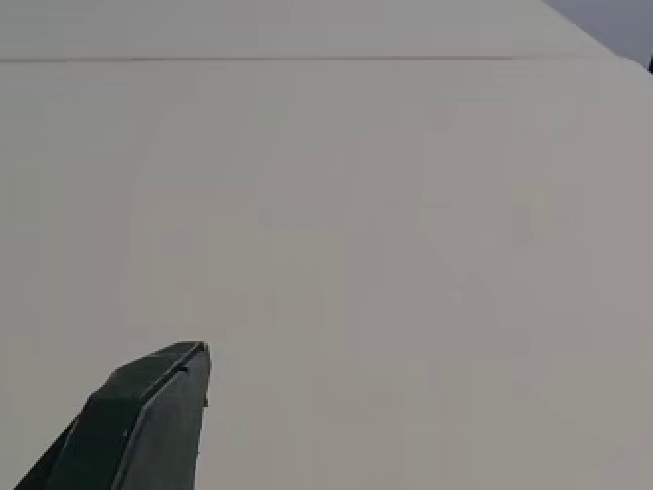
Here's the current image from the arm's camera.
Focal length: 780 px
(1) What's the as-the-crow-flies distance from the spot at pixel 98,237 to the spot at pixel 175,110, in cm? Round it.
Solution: roughly 11 cm
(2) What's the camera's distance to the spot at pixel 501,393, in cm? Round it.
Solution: roughly 21 cm
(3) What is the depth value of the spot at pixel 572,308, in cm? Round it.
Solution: roughly 24 cm
